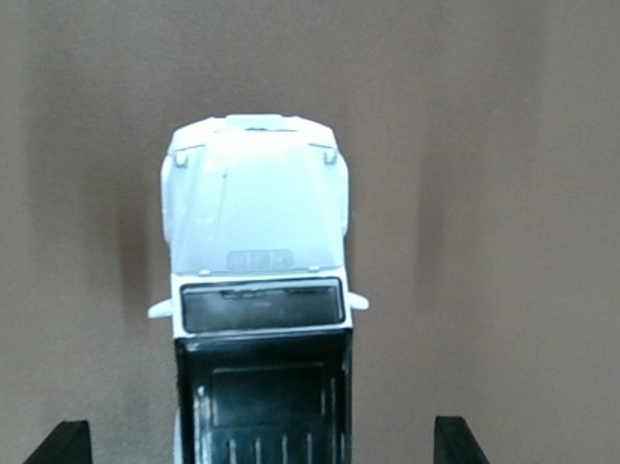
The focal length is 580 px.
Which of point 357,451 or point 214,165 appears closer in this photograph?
point 214,165

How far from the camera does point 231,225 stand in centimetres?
15.6

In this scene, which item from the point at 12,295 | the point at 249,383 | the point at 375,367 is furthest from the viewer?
the point at 375,367

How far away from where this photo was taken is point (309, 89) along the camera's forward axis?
177mm

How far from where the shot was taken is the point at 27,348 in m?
0.18

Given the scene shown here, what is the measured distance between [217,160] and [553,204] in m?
0.12

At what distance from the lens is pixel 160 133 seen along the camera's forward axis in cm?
17.4

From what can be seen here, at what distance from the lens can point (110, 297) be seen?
18.1 centimetres

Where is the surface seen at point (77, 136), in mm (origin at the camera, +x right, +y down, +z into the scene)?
(-69, -28, 170)

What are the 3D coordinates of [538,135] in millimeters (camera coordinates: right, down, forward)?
(75, -32, 191)

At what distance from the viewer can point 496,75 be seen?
0.606 ft

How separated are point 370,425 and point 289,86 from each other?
11.9 cm

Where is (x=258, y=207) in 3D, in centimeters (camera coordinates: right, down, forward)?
(-1.4, -0.7, 15.7)

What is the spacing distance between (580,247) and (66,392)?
178mm

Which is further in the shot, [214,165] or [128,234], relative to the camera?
[128,234]

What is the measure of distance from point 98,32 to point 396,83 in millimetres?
90

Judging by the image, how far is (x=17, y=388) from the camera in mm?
183

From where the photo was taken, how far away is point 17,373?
7.15 inches

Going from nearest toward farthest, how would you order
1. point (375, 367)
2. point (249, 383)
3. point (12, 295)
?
point (249, 383)
point (12, 295)
point (375, 367)

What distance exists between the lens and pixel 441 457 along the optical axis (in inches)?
5.60

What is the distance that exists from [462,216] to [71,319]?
0.426ft

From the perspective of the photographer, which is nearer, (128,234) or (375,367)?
(128,234)

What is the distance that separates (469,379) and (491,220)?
0.06 metres
